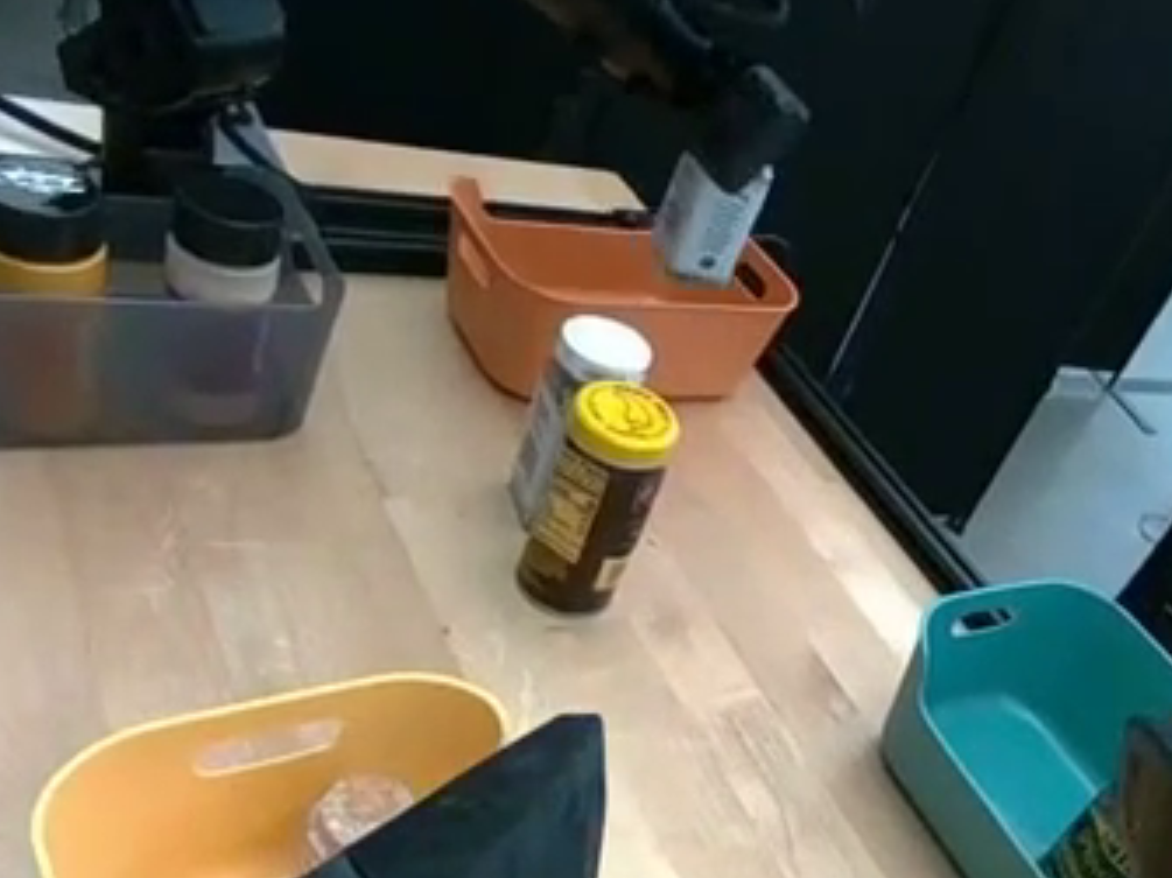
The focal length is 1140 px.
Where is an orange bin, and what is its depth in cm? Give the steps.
Pixel: (558, 253)
Edge pixels: (449, 277), (759, 349)
Apparent size = sqrt((759 - 449)^2 + (349 - 277)^2) = 318 px
True size ≈ 19.2 cm
Distance from the camera = focal length * true size / apparent size = 1140 * 19.2 / 318 = 68.8 cm
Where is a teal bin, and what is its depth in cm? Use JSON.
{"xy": [1033, 676], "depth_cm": 60.3}
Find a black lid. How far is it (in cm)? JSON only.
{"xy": [36, 204], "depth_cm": 44.7}
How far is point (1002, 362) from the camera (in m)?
2.068
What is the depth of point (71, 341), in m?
0.472
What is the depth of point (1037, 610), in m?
0.580
